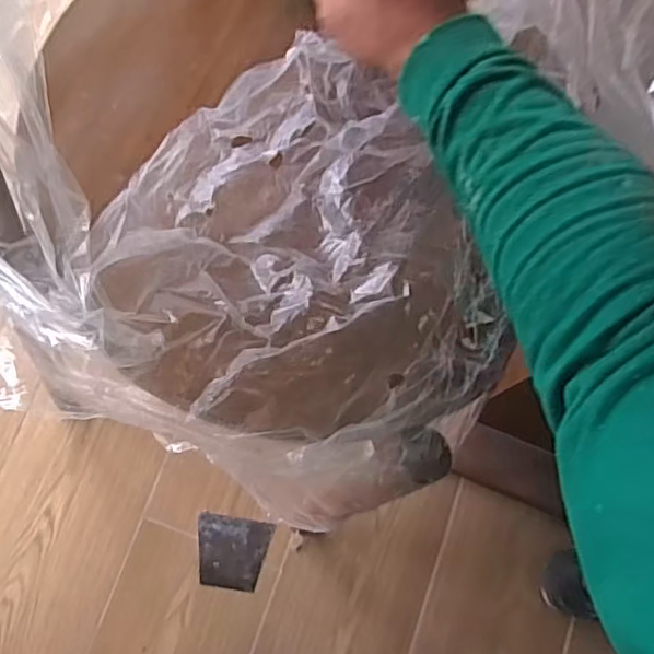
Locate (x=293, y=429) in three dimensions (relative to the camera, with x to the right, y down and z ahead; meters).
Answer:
(-0.025, 0.074, 0.450)

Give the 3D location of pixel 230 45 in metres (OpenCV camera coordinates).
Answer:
(-0.088, -0.220, 0.580)

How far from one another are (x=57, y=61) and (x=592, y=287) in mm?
423

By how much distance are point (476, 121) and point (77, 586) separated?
0.674m

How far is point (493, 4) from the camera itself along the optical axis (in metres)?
0.608

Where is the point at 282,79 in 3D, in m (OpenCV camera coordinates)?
(-0.044, -0.187, 0.567)

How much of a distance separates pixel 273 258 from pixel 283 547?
1.625ft

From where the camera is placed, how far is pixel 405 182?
0.539 metres

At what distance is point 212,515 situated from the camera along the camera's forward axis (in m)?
0.835

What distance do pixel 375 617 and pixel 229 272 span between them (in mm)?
587

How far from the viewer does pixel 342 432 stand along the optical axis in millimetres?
457

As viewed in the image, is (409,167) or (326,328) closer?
(326,328)

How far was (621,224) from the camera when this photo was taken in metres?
0.385

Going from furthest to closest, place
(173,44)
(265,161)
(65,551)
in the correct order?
(65,551) → (173,44) → (265,161)

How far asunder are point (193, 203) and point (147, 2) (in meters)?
0.193

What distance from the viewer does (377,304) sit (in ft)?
1.549

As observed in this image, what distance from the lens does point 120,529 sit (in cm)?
79.1

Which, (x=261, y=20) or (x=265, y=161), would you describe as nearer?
(x=265, y=161)

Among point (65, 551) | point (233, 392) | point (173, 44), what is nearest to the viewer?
point (233, 392)

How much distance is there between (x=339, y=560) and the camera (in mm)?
861

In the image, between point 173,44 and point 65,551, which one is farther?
point 65,551

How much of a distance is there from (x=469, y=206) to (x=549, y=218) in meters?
0.061

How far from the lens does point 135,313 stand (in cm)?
39.3
